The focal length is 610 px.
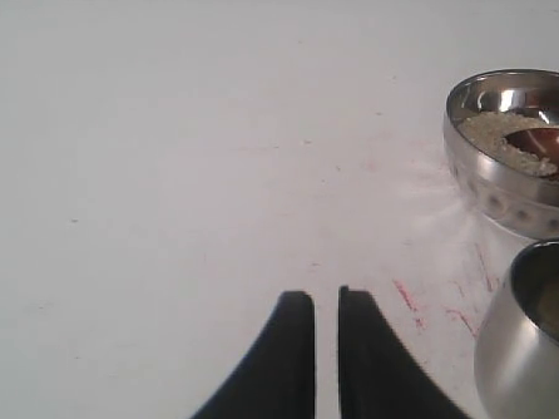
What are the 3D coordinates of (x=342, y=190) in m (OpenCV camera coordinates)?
(0.049, -0.015, 0.474)

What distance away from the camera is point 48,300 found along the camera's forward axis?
0.407 metres

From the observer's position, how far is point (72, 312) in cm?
39.9

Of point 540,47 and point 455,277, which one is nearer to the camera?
point 455,277

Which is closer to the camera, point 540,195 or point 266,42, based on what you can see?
point 540,195

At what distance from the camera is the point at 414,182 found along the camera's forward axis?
1.571 feet

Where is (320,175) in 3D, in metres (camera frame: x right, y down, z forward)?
(0.032, -0.027, 0.486)

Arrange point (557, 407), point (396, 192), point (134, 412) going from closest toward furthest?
point (557, 407), point (134, 412), point (396, 192)

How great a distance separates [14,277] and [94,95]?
8.31 inches

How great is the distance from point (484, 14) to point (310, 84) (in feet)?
0.904

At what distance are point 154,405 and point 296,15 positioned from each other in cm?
48.4

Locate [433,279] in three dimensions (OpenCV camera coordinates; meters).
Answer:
(0.102, 0.046, 0.410)

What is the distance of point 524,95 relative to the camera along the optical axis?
0.491m

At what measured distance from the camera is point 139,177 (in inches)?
19.13

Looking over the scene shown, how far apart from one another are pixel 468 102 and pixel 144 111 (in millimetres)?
279

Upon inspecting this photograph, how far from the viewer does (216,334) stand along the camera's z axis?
0.386m

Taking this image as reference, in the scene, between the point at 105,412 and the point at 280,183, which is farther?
the point at 280,183

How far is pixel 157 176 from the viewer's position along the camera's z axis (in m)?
0.486

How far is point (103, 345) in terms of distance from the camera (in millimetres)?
383

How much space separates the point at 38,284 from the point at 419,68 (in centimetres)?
40.5

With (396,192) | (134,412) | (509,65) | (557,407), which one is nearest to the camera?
(557,407)

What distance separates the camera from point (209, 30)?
66.7 centimetres

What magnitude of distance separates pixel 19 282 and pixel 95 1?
417 millimetres
